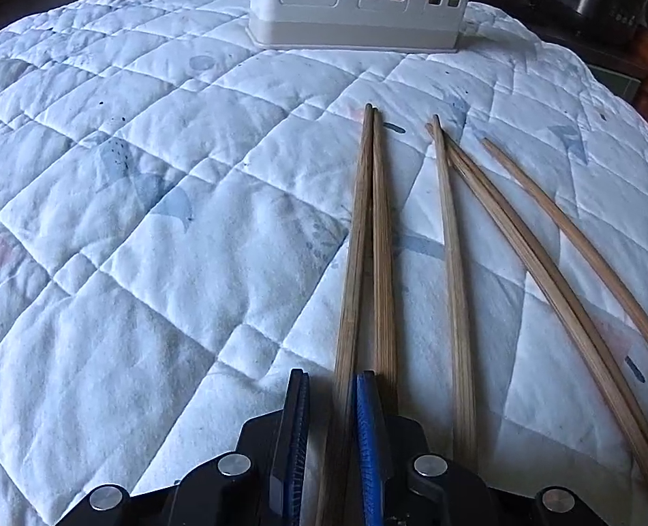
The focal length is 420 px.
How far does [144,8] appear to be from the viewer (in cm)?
36.0

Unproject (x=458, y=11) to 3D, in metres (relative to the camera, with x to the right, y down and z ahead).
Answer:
(0.119, -0.229, 0.317)

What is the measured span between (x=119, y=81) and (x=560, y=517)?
31.0cm

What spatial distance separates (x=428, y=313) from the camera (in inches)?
5.86

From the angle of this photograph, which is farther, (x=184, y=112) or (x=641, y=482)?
(x=184, y=112)

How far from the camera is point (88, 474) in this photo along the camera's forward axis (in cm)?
9.7

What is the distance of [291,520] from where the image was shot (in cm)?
6.8

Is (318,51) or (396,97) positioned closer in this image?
(396,97)

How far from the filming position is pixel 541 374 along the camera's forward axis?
0.450 feet

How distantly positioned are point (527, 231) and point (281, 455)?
6.11 inches

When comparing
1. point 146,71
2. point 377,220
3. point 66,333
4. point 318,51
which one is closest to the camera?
point 66,333

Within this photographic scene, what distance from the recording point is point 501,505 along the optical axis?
0.217ft

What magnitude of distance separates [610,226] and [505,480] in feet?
0.574

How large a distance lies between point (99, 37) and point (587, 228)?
0.408m

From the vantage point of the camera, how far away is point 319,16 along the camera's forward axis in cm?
28.6

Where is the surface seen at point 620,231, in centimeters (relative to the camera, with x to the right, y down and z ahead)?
(18.0, -2.1, 20.9)

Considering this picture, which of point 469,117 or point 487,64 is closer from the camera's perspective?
point 469,117

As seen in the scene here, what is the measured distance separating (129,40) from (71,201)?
21.4 centimetres

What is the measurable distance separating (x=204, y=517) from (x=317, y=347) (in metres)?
0.079

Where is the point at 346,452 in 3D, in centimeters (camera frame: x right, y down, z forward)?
(0.6, 5.4, 11.1)

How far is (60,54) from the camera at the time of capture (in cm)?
27.8

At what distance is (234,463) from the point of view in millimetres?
76

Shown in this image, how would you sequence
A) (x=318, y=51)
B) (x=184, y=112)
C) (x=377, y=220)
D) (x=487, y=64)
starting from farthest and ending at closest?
(x=487, y=64), (x=318, y=51), (x=184, y=112), (x=377, y=220)
